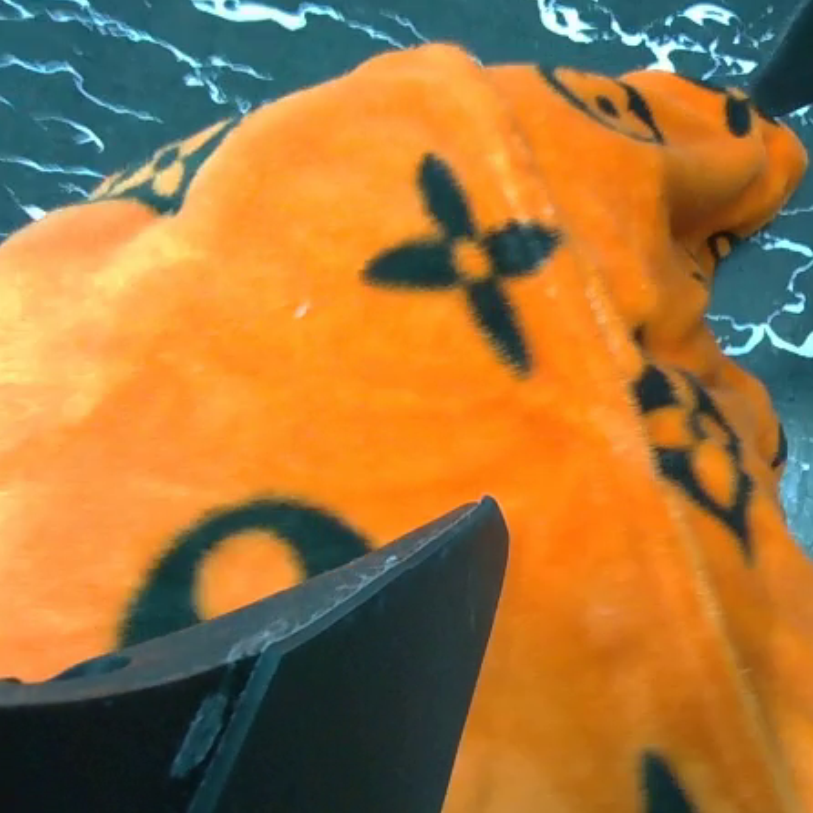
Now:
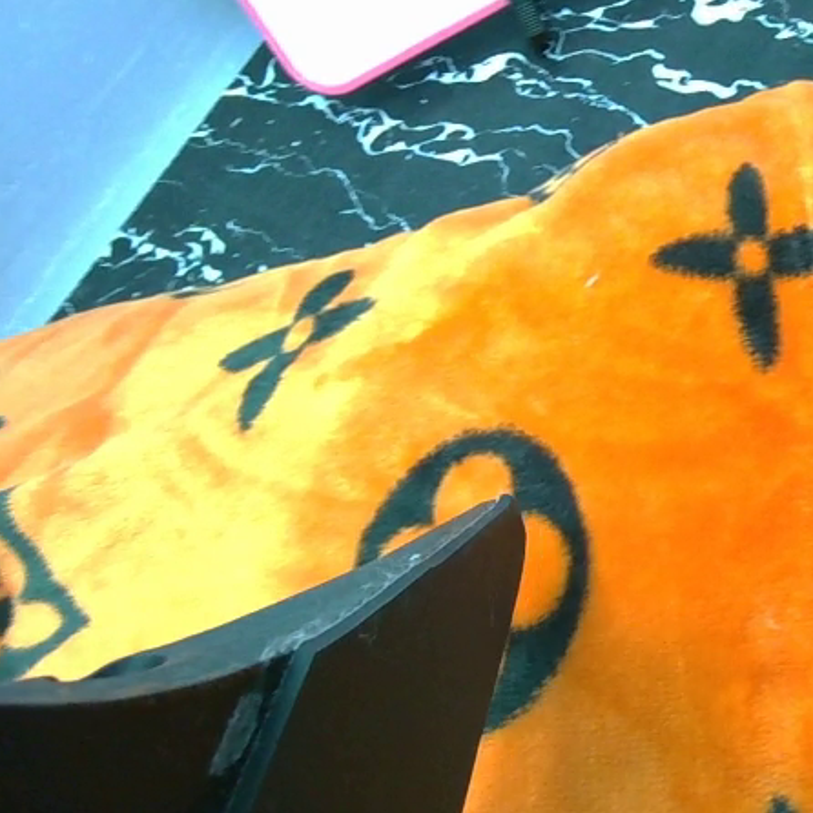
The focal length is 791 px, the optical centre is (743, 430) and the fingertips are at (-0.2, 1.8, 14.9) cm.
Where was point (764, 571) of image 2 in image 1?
[584, 567]
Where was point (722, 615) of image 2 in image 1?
[557, 617]
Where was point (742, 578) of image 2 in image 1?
[566, 579]
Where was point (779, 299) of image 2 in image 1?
[514, 302]
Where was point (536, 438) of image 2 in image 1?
[306, 500]
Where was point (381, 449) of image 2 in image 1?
[95, 560]
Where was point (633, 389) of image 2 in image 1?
[398, 424]
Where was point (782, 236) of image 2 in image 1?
[495, 233]
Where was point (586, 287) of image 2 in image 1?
[296, 318]
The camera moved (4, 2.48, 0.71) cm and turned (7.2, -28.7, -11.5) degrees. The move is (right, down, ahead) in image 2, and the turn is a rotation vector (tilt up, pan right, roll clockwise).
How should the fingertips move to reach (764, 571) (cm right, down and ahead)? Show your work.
Same point in image 1: (584, 567)
Lens distortion: small
Corrected for the turn = (584, 567) rotated by (-7.2, 28.7, 11.5) degrees = (952, 682)
Disparity in x = 952 − 764 = 188 px
Pixels from centre = 952 − 743 = 209 px
Depth = (focal length × move right − pixels from centre × move ahead) / disparity = (791 × 4 − 209 × 0.71) / 188 = (3164 − 148.39) / 188 = 3015.61 / 188 = 16.0 cm
Right of the camera = (x − centre x) × depth / focal length = (764 − 743) × 16.0 / 791 = 0.4 cm
Down from the camera = (y − centre y) × depth / focal length = (571 − 430) × 16.0 / 791 = 2.9 cm
From the fingertips = (right, down, depth) − fingertips = (0.4, 2.9, 16.0) − (-0.2, 1.8, 14.9) = (0.6, 1.1, 1.1) cm
Between the fingers? maybe
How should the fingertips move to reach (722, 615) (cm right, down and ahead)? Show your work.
Same point in image 1: (557, 617)
Lens distortion: small
Corrected for the turn = (557, 617) rotated by (-7.2, 28.7, 11.5) degrees = (914, 725)
Disparity in x = 914 − 722 = 192 px
Pixels from centre = 914 − 743 = 171 px
Depth = (focal length × move right − pixels from centre × move ahead) / disparity = (791 × 4 − 171 × 0.71) / 192 = (3164 − 121.41) / 192 = 3042.59 / 192 = 15.8 cm
Right of the camera = (x − centre x) × depth / focal length = (722 − 743) × 15.8 / 791 = -0.4 cm
Down from the camera = (y − centre y) × depth / focal length = (615 − 430) × 15.8 / 791 = 3.7 cm
From the fingertips = (right, down, depth) − fingertips = (-0.4, 3.7, 15.8) − (-0.2, 1.8, 14.9) = (-0.2, 1.9, 0.9) cm
Between the fingers? no
